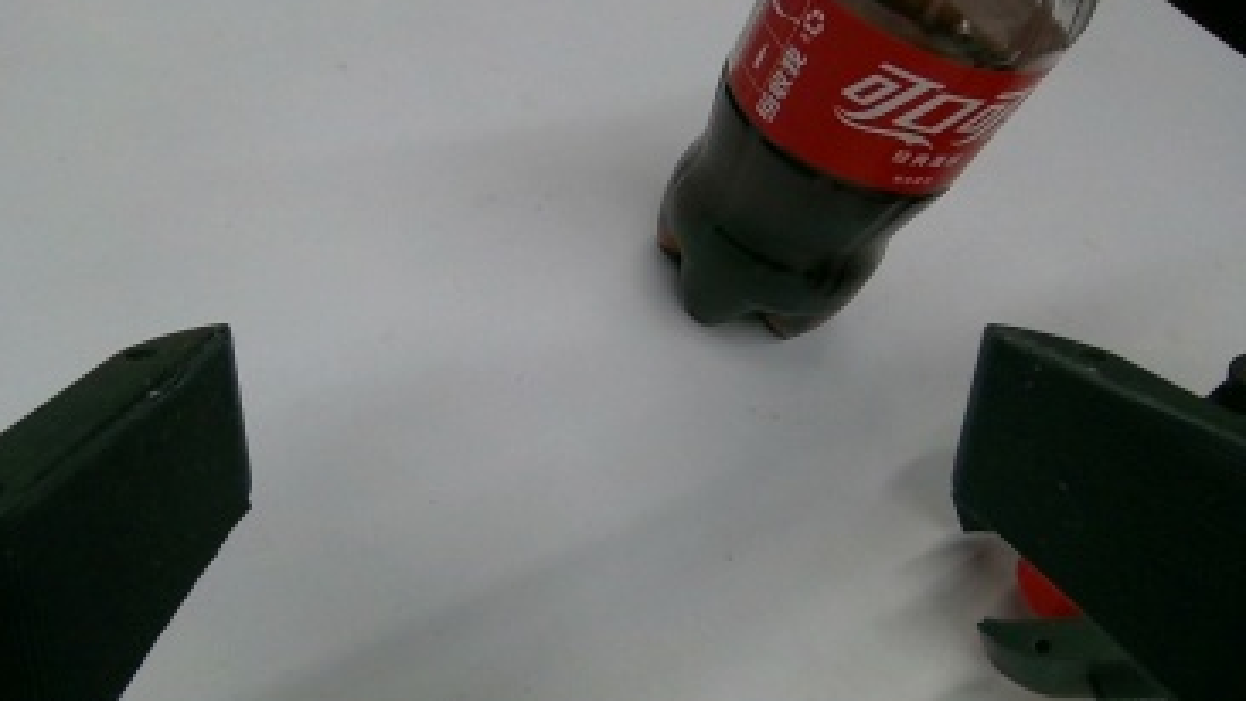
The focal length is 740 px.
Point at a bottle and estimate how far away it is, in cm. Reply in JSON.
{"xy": [910, 28], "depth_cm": 13.7}
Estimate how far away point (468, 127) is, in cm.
24.6
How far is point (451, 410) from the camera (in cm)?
18.7
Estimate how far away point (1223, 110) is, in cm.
36.4
